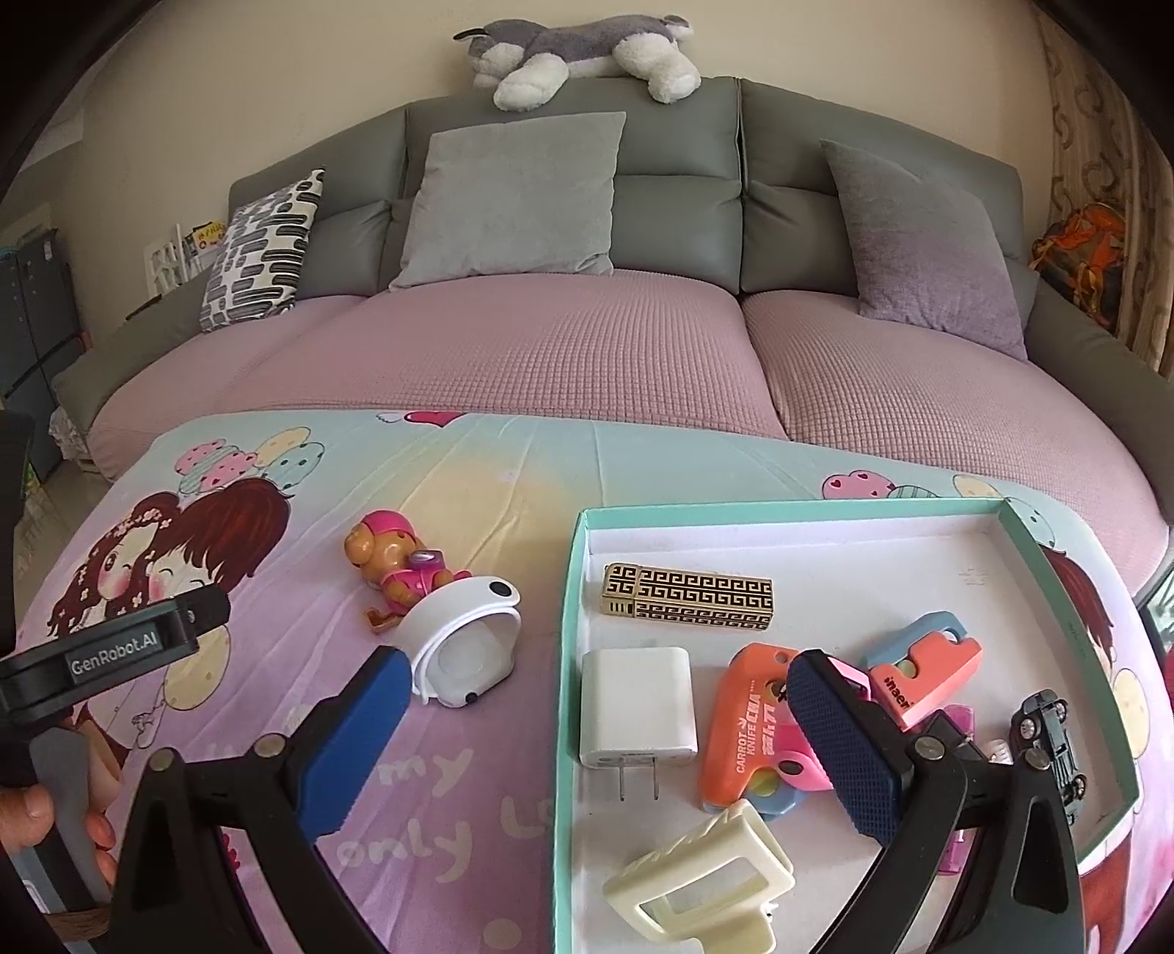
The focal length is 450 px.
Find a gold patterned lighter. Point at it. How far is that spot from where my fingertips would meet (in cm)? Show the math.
Where the fingertips would meet: pixel (599, 643), depth ≈ 12.9 cm
Gold patterned lighter: pixel (687, 596), depth ≈ 19.8 cm
Ahead = object depth - fingertip depth = 19.8 - 12.9 = 6.9 cm
Right of the fingertips ≈ 4.0 cm
Down from the fingertips ≈ -0.2 cm
Total distance = sqrt(ahead^2 + right^2 + down^2) = sqrt(6.9^2 + 4.0^2 + (-0.2)^2) = 8.0 cm
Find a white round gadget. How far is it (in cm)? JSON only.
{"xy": [464, 649], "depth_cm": 18.6}
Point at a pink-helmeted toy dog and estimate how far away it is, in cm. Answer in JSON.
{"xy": [399, 569], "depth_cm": 20.8}
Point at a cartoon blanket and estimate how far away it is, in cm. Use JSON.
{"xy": [441, 770], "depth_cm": 15.8}
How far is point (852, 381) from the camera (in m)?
0.403
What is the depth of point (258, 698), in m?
0.171
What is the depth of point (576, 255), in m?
0.651
